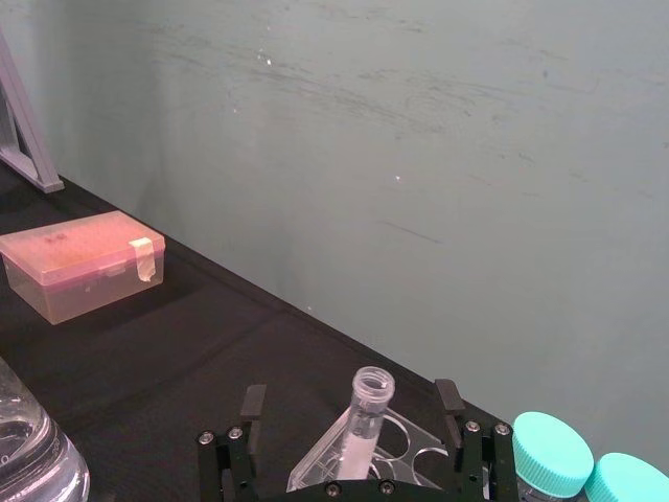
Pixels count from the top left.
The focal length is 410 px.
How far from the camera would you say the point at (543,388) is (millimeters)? 702 millimeters
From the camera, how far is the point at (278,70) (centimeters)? 77 centimeters
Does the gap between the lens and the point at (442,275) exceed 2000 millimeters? no
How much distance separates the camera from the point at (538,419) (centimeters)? 19 centimeters
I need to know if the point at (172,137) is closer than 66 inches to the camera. yes
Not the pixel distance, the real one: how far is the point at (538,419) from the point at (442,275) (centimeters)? 55 centimeters
